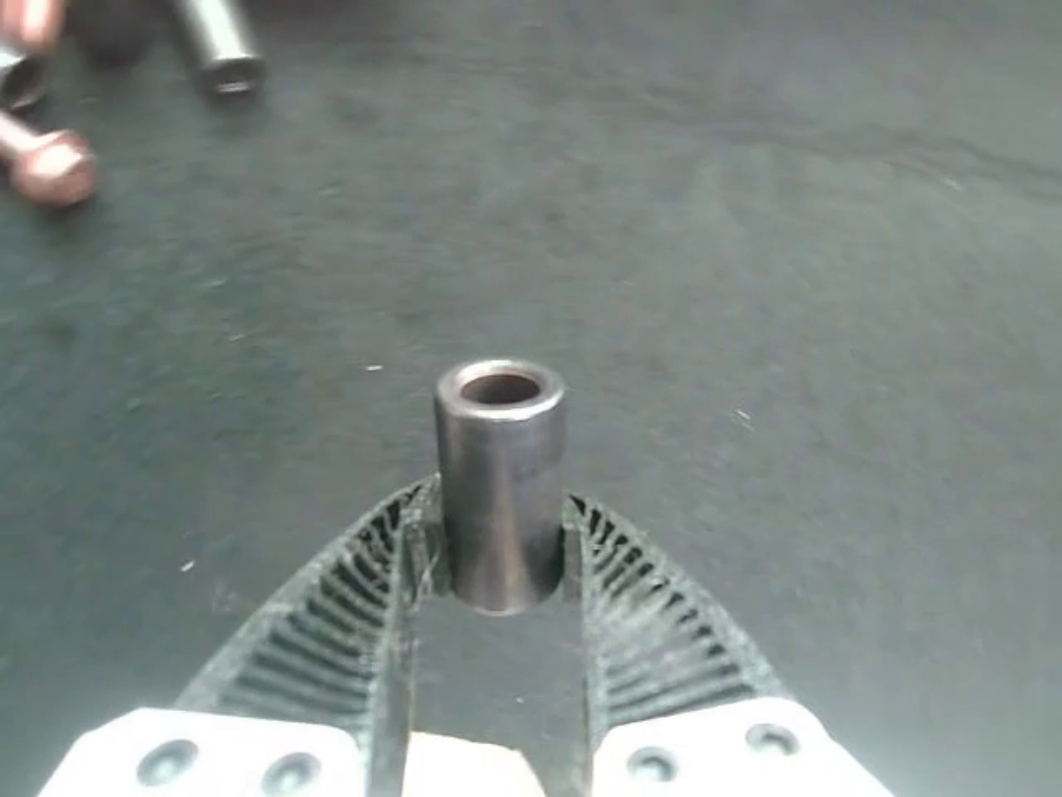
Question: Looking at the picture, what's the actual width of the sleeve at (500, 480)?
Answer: approx. 20mm

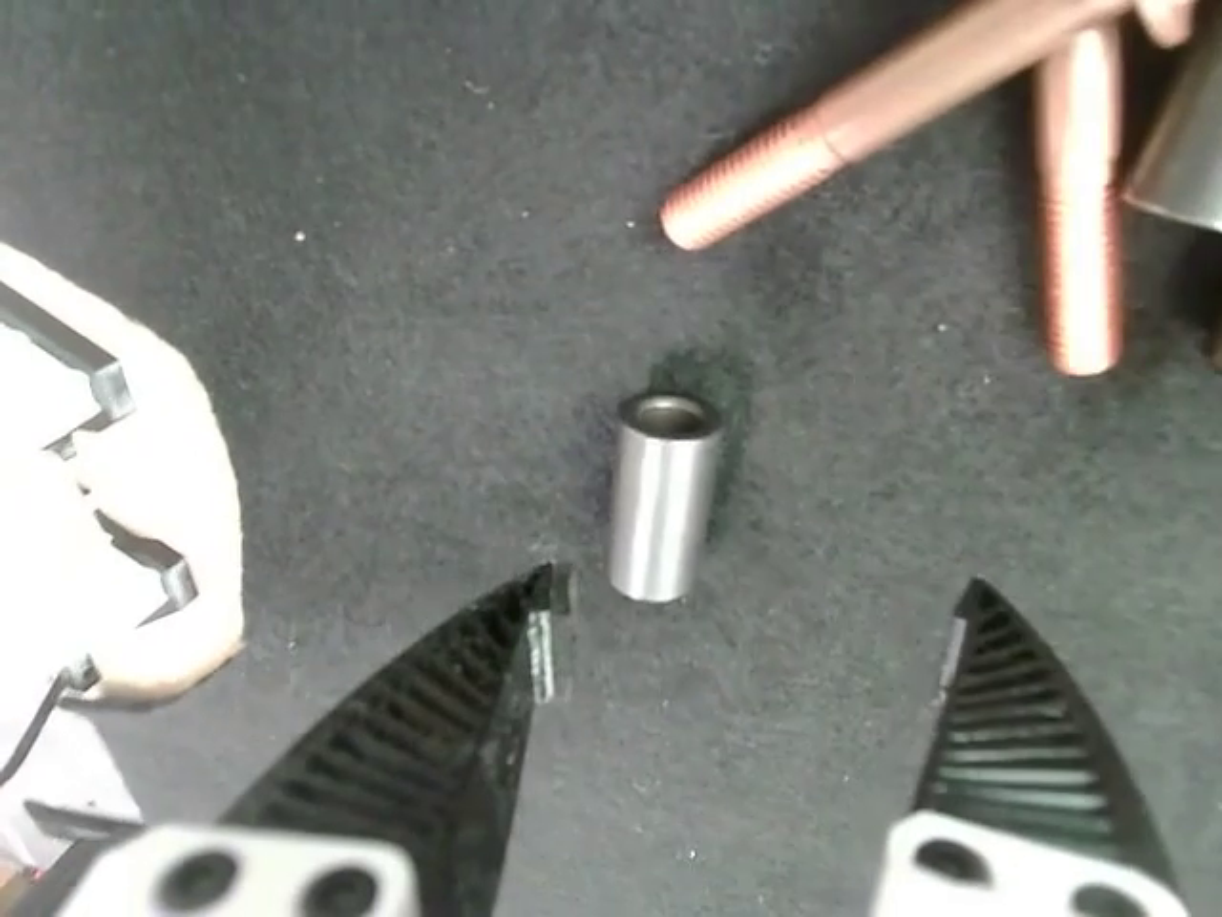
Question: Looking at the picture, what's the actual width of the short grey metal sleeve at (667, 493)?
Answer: approx. 18mm

